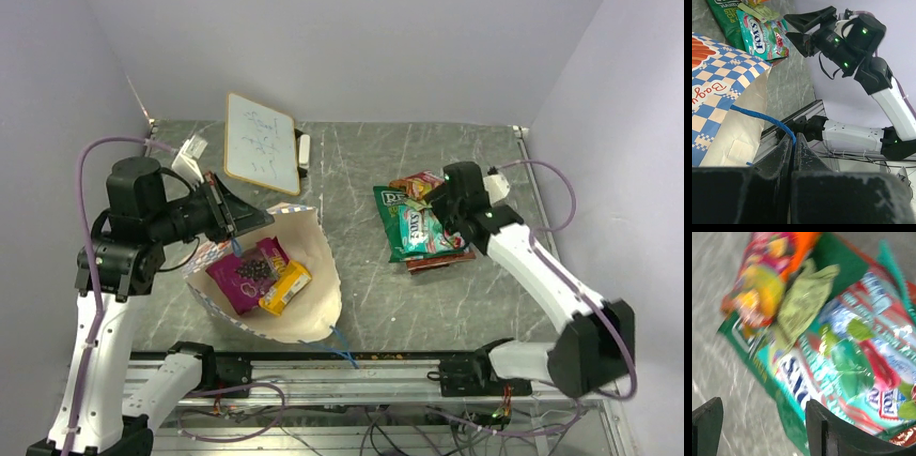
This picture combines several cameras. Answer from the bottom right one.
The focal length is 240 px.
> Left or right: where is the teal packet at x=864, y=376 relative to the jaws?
Confirmed: right.
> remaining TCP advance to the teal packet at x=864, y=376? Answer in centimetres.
Looks like 3.6cm.
